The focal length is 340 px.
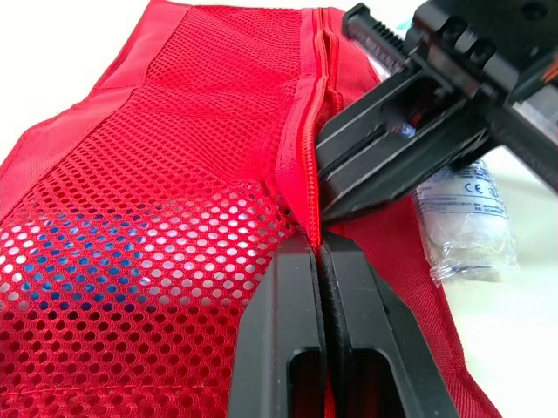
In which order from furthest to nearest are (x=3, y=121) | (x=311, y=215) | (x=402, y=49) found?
(x=3, y=121), (x=402, y=49), (x=311, y=215)

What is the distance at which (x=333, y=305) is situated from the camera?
66 millimetres

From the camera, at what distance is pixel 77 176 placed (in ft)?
0.426

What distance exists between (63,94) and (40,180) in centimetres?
10.5

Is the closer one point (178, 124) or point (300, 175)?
point (300, 175)

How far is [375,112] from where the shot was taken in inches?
4.48

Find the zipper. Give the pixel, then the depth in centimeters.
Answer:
(307, 131), 11.8 centimeters

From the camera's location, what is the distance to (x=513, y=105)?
0.323ft

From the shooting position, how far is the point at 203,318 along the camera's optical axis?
0.096 m

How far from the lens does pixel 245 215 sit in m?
0.113

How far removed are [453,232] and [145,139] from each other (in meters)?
0.133

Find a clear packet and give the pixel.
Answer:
(462,219)

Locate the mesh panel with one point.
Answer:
[158, 219]

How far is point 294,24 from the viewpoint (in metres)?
0.229

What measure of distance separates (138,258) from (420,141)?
0.094 meters

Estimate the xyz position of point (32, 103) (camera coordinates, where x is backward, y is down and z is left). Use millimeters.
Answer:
(-198, -62, 146)

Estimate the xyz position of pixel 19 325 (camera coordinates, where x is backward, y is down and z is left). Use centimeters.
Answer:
(-8.9, 3.1, 6.9)

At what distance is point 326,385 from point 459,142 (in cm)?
8.6

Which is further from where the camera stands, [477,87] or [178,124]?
[178,124]

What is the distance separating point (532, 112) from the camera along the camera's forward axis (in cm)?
9.8
